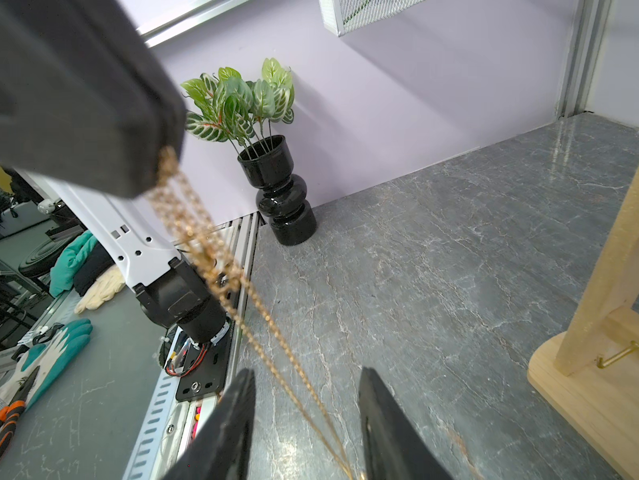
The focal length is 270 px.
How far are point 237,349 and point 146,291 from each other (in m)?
0.157

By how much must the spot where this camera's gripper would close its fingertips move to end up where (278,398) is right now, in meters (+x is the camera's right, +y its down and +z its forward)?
(-0.047, 0.133, 0.236)

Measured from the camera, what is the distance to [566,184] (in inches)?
17.11

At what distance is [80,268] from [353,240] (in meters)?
0.700

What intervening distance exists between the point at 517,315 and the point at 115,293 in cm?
76.2

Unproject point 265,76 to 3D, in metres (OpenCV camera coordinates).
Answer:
(-0.099, -0.276, 0.473)

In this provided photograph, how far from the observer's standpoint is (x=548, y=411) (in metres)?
0.254

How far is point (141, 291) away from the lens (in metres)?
0.309

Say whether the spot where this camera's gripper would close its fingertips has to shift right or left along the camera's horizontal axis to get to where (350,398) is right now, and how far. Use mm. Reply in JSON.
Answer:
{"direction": "right", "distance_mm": 39}

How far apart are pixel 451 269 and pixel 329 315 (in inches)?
7.14

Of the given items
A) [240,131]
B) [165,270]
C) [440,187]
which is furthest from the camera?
[440,187]

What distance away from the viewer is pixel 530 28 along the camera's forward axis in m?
0.509

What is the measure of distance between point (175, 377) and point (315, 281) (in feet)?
0.820

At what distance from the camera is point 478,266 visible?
1.243ft

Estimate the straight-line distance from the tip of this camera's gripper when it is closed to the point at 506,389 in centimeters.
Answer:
27.0

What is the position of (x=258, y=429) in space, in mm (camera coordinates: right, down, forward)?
(-72, 205, 314)

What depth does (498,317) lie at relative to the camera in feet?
1.064

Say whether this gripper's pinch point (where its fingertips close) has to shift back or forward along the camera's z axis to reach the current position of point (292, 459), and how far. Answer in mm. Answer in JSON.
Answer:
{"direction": "forward", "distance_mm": 187}

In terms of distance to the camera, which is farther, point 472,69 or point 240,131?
point 472,69

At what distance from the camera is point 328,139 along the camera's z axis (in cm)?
57.8

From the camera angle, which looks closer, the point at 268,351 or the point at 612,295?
the point at 612,295

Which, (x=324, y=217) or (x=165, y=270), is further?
(x=324, y=217)

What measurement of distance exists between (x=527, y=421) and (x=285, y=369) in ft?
0.825

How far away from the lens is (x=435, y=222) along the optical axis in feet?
1.520

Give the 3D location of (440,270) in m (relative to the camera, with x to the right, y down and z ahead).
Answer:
(0.170, 0.039, 0.393)

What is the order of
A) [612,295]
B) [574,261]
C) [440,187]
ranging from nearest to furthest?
[612,295] → [574,261] → [440,187]

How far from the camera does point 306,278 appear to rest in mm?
463
